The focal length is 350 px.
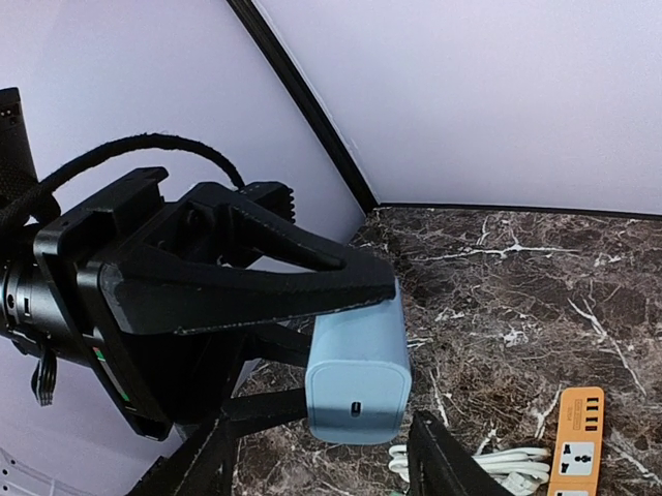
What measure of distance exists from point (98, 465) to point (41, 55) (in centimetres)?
70.0

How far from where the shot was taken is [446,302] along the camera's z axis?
0.51m

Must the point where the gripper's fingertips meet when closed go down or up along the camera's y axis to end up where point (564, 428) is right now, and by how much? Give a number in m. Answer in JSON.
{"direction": "down", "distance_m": 0.128}

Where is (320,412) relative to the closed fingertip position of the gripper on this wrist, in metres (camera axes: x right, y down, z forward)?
(-0.001, -0.003, 0.005)

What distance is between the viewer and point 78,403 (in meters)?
0.46

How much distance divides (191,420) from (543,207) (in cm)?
62.1

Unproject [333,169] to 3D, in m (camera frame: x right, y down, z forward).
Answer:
(0.027, -0.178, 0.790)

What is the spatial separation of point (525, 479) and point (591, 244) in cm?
35.2

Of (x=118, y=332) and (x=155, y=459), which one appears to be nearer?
(x=118, y=332)

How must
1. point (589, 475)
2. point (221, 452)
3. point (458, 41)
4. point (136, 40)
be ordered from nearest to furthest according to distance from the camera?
point (221, 452)
point (589, 475)
point (458, 41)
point (136, 40)

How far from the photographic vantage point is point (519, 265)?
47.7 cm

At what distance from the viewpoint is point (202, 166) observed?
23.09 inches

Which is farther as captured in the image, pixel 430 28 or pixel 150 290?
pixel 430 28

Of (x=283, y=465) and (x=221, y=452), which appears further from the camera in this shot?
(x=283, y=465)

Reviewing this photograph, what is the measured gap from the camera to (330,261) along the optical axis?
0.11m

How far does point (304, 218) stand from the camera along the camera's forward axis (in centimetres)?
74.5

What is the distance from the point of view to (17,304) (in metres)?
0.11

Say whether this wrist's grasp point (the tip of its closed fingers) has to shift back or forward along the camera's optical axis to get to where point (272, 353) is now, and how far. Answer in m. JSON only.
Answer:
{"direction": "forward", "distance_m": 0.068}

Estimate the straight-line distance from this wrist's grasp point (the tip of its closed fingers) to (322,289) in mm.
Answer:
41

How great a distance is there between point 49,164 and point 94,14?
0.860 ft

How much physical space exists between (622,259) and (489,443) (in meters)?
0.31

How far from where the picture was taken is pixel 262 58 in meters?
0.64

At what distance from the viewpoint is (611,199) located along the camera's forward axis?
43.5 cm

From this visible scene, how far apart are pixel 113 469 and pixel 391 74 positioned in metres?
0.87

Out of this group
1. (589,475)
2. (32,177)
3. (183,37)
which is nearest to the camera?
(32,177)

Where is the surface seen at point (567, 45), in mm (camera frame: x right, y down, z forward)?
(321, -265, 333)

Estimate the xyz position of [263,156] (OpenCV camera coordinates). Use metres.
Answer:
(-0.113, -0.179, 0.666)
